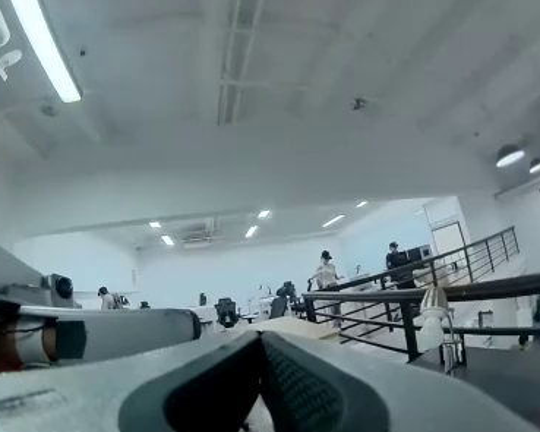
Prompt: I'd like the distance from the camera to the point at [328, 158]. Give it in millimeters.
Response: Looks like 3222 mm.

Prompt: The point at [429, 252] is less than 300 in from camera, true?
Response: Yes.

